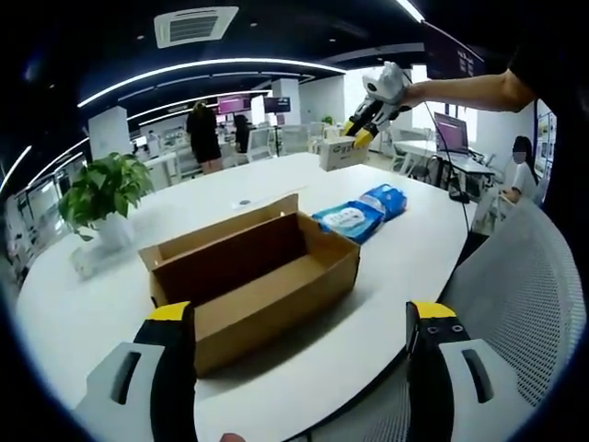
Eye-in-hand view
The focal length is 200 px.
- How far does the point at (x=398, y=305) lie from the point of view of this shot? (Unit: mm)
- About 264 millimetres.
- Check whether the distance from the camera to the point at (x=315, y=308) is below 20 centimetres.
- No.
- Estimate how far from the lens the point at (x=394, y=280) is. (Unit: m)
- About 0.311 metres.
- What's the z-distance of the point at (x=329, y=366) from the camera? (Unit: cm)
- About 19.4 centimetres.
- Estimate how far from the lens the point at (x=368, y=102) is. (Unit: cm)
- About 35.4 centimetres.
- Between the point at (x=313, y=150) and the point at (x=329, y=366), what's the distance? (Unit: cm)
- About 343.5 centimetres.
